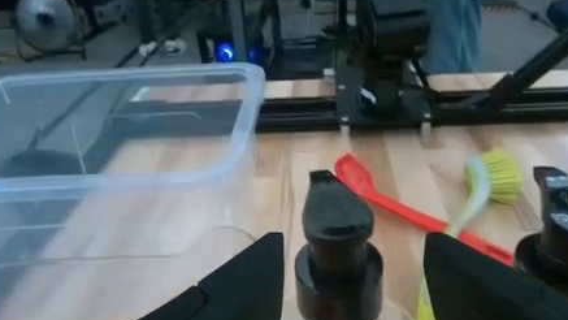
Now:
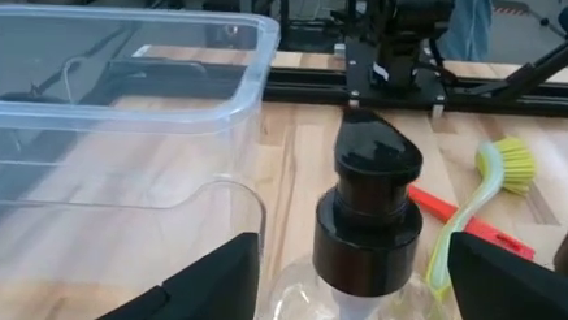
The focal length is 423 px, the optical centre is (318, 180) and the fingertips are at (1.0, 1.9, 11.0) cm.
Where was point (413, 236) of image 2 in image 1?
[378, 276]
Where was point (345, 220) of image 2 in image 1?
[318, 274]
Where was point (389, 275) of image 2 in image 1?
[362, 314]
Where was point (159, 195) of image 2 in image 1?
[164, 243]
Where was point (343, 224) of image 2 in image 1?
[318, 277]
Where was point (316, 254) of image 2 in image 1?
[301, 301]
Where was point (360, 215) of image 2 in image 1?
[330, 270]
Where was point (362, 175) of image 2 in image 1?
[325, 240]
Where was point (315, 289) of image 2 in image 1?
out of view
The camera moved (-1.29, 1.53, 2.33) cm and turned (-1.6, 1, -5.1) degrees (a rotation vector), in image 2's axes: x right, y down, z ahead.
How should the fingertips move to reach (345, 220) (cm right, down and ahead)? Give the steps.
Match in image 1: (318, 274)
Lens distortion: small
Corrected for the turn = (318, 274) rotated by (1.6, -1, 5.1) degrees = (303, 261)
Disparity in x = 303 - 345 = -42 px
Pixels from centre = 303 - 318 = -15 px
Depth = (focal length * move right - pixels from centre * move ahead) / disparity = (423 * (-1.29) - (-15) * 2.33) / (-42) = (-545.67 - (-34.95)) / (-42) = -510.72 / (-42) = 12.2 cm
Right of the camera = (x - centre x) * depth / focal length = (345 - 318) * 12.2 / 423 = 0.8 cm
Down from the camera = (y - centre y) * depth / focal length = (220 - 180) * 12.2 / 423 = 1.2 cm
From the fingertips = (right, down, depth) - fingertips = (0.8, 1.2, 12.2) - (1.0, 1.9, 11.0) = (-0.2, -0.7, 1.2) cm
Between the fingers? maybe
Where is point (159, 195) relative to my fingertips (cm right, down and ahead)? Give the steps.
Match in image 1: (164, 243)
Lens distortion: small
Corrected for the turn = (164, 243) rotated by (1.6, -1, 5.1) degrees = (152, 217)
Disparity in y = 217 - 195 = 22 px
Pixels from centre = 217 - 180 = 37 px
Depth = (focal length * move down - pixels from centre * move ahead) / disparity = (423 * 1.53 - 37 * 2.33) / 22 = (647.19 - 86.21) / 22 = 560.98 / 22 = 25.5 cm
Right of the camera = (x - centre x) * depth / focal length = (159 - 318) * 25.5 / 423 = -9.6 cm
Down from the camera = (y - centre y) * depth / focal length = (195 - 180) * 25.5 / 423 = 0.9 cm
From the fingertips = (right, down, depth) - fingertips = (-9.6, 0.9, 25.5) - (1.0, 1.9, 11.0) = (-10.6, -1.0, 14.5) cm
Between the fingers? no
